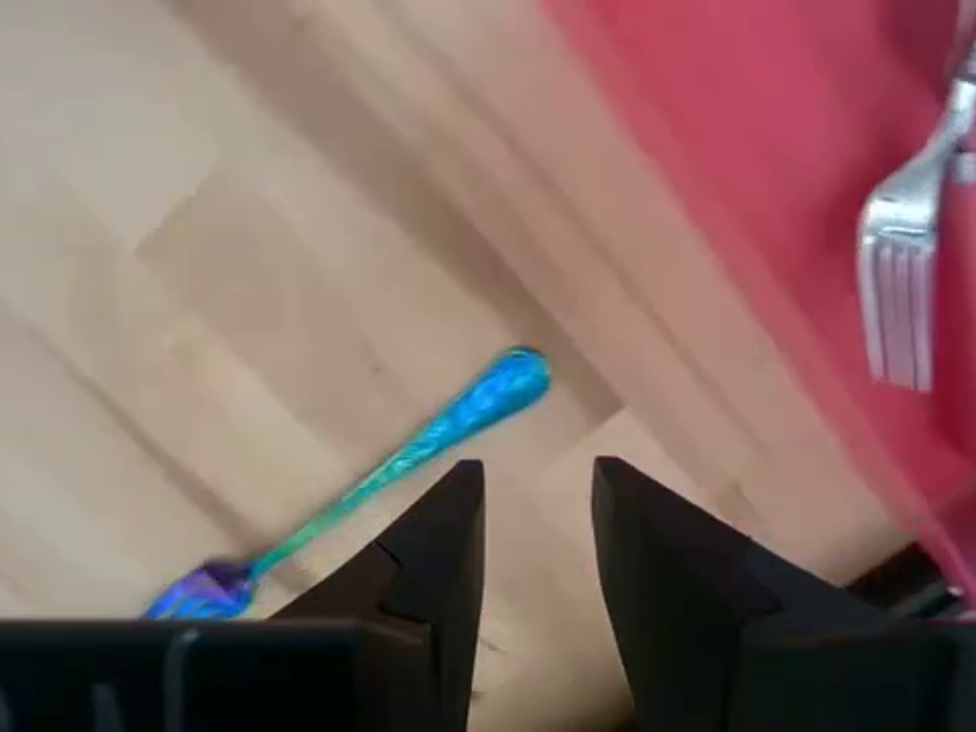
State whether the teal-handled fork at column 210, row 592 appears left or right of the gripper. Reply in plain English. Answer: Going by the photo, left.
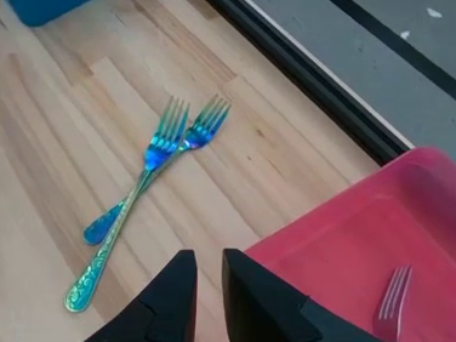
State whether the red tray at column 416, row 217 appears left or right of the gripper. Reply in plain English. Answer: Going by the photo, right.
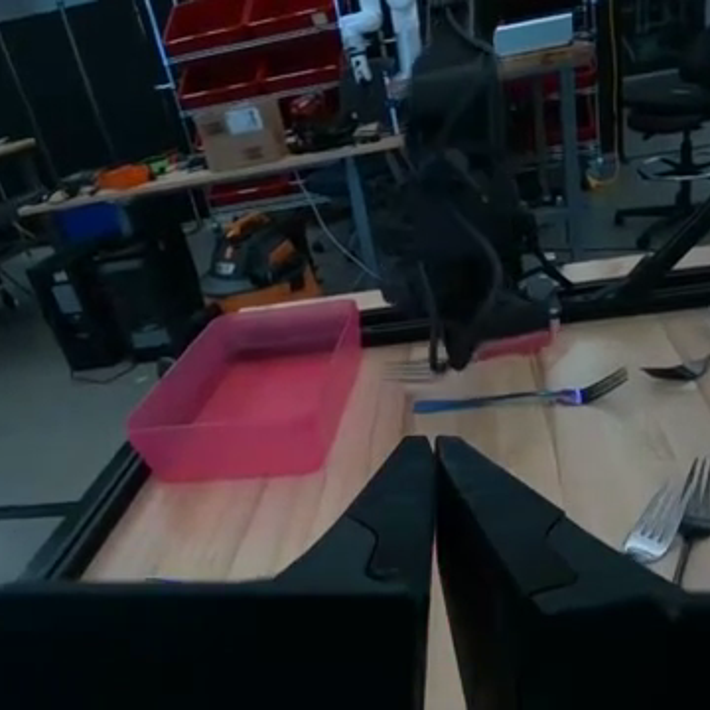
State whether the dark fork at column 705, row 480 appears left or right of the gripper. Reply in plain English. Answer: Going by the photo, right.
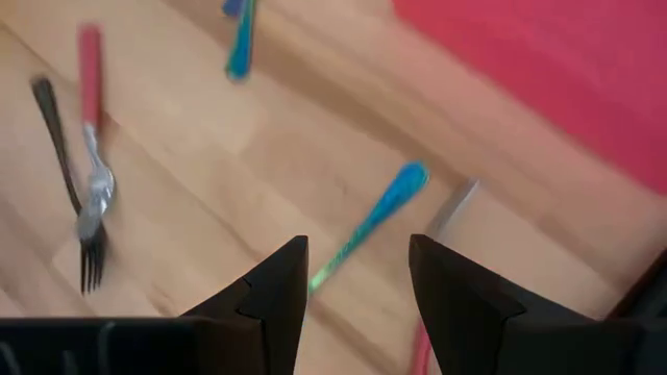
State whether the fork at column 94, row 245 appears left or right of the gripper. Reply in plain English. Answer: Going by the photo, left.
